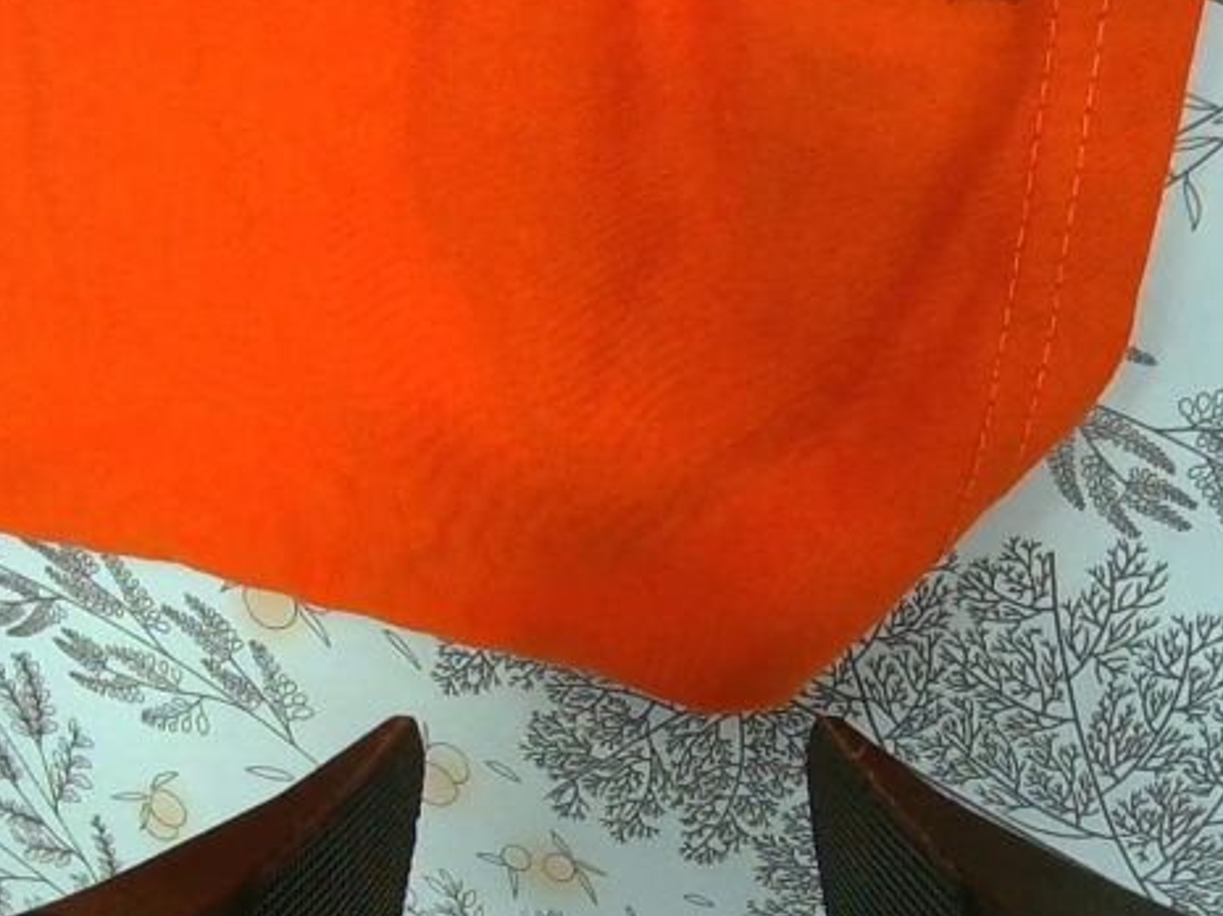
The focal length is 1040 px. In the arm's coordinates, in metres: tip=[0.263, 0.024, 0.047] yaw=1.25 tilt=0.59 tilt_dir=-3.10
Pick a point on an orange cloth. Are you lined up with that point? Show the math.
Orange cloth: at (600, 317)
Where the gripper would land: (648, 676)
Error right in the picture ≈ -0.010 m
Error up in the picture ≈ 0.057 m
Picture right, in the arm's axes = (cos(yaw), sin(yaw)) = (cos(1.25), sin(1.25)) = (0.315, 0.949)
Picture up, in the arm's axes = (-sin(yaw), cos(yaw)) = (-0.949, 0.315)
Move = error right · picture right + error up · picture up = -0.010 · (0.315, 0.949) + 0.057 · (-0.949, 0.315) = (-0.057, 0.008) m
Target = tip + move = (0.263, 0.024) + (-0.057, 0.008) = (0.206, 0.032) m
Length of the move = √((-0.057)² + 0.008²) = 0.058 m
Lined up (within 0.02 m)? 0.058 ≥ 0.02, so no
